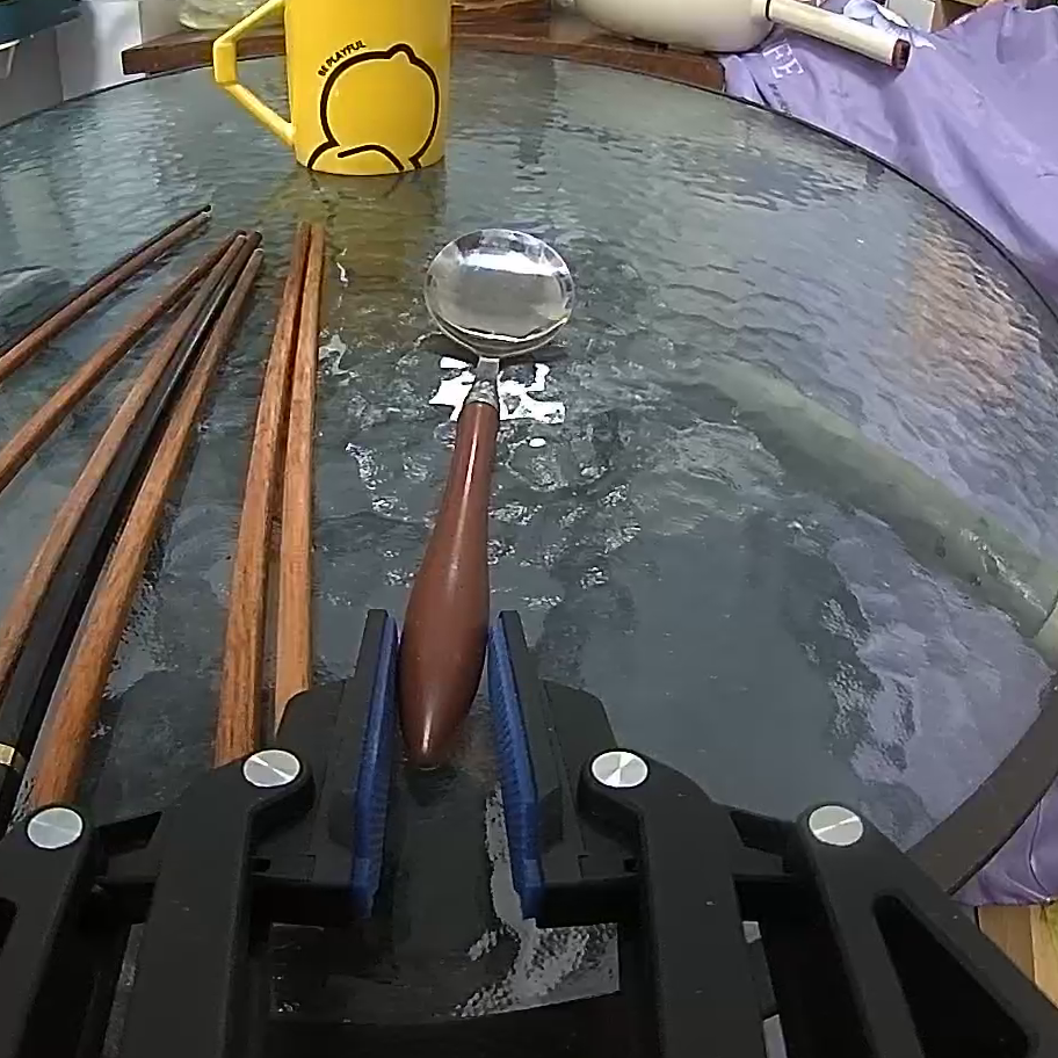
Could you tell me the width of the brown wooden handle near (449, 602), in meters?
Roughly 0.014 m.
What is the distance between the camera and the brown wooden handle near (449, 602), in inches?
Roughly 5.2 in.
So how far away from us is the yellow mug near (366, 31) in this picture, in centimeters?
Roughly 29.0 cm.
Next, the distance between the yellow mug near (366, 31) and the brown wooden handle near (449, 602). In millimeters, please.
Roughly 275 mm.
